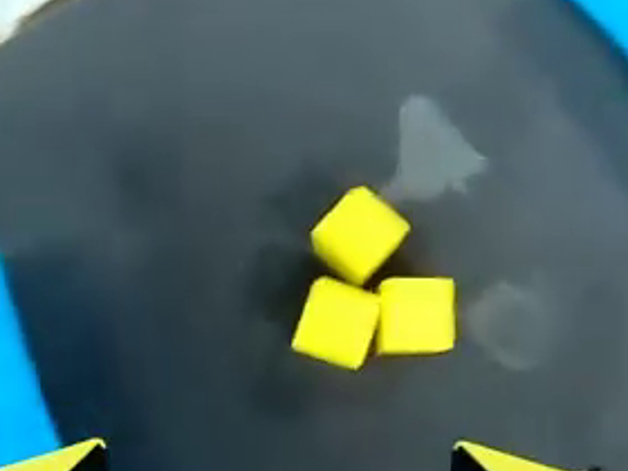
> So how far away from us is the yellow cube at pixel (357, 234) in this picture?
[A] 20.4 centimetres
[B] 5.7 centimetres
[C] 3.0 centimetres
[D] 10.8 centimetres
A
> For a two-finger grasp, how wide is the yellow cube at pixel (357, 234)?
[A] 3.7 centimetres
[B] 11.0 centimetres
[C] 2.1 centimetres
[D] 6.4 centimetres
A
